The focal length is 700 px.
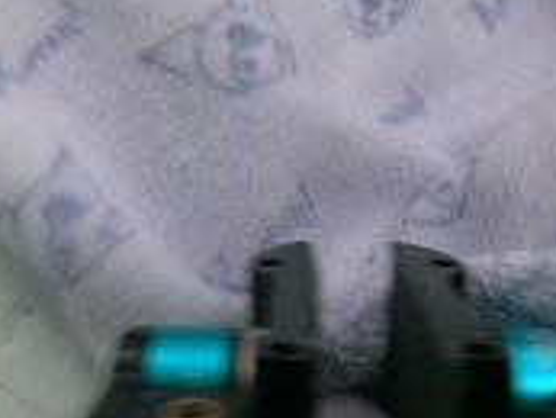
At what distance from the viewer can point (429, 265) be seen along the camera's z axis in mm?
95

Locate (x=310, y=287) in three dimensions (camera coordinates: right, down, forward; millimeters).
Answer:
(4, 10, 90)

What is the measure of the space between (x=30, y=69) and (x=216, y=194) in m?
0.04

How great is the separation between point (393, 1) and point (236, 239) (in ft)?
0.22

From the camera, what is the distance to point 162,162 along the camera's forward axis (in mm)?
117

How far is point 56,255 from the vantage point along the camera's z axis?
9.5 cm

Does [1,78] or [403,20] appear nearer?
[1,78]

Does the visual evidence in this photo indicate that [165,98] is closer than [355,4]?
Yes

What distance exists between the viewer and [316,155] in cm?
11.6

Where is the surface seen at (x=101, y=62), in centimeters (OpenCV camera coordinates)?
(-3.1, -2.5, 12.4)

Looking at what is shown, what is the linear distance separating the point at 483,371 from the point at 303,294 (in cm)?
2.4

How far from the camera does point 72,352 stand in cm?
9.6

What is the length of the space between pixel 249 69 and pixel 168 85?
0.01 m

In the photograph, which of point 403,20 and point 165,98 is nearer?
point 165,98

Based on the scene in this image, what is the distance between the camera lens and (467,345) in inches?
3.09

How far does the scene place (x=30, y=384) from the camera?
0.361 ft

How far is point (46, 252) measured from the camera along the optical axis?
95mm

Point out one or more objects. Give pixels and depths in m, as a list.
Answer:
- towel [245, 43]: 0.127 m
